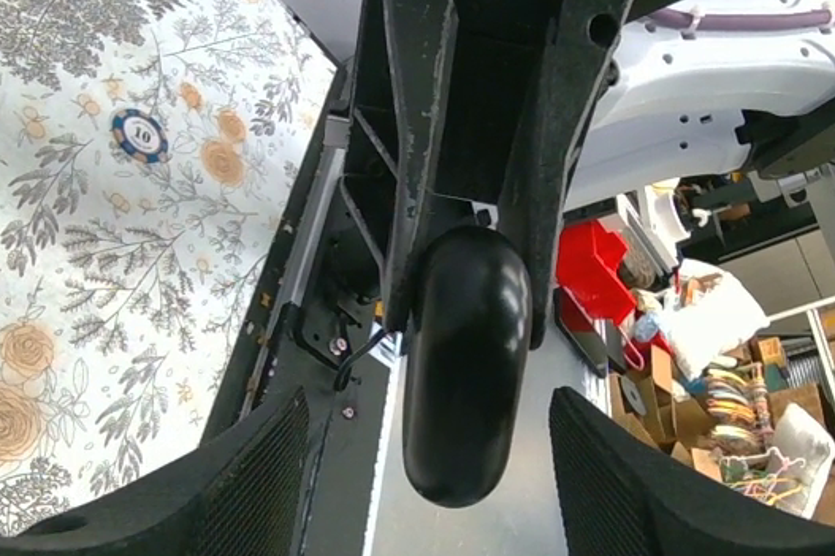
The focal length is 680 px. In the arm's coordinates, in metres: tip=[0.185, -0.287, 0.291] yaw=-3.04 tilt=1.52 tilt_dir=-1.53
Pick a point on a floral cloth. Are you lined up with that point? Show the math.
Floral cloth: pixel (30, 170)
Where the gripper would land if lowered straight down: (432, 393)
Gap right in the picture ≈ -0.036 m
Gap up in the picture ≈ 0.223 m
Picture right, in the arm's axes = (cos(yaw), sin(yaw)) = (cos(-3.04), sin(-3.04)) = (-0.995, -0.101)
Picture up, in the arm's axes = (-sin(yaw), cos(yaw)) = (0.101, -0.995)
Move = gap right * picture right + gap up * picture up = -0.036 * (-0.995, -0.101) + 0.223 * (0.101, -0.995) = (0.058, -0.218) m
New position = tip + move = (0.185, -0.287) + (0.058, -0.218) = (0.243, -0.505) m
Distance to move = sqrt(0.058^2 + (-0.218)^2) = 0.226 m
Lined up (within 0.02 m)? 0.226 >= 0.02, so no
